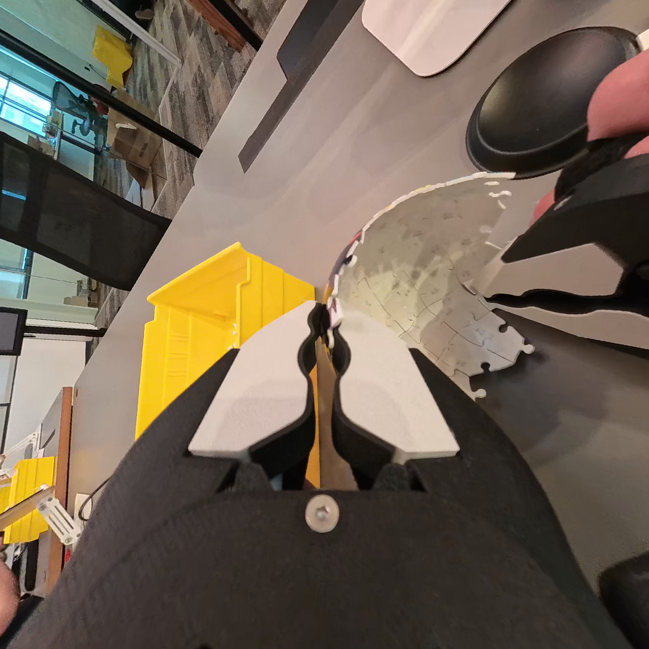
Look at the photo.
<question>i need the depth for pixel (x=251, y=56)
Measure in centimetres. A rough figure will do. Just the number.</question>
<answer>189</answer>
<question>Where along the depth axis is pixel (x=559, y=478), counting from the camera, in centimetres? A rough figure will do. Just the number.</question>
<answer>15</answer>
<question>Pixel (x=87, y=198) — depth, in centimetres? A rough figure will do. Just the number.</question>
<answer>82</answer>
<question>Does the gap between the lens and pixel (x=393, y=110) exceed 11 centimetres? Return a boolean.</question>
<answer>true</answer>
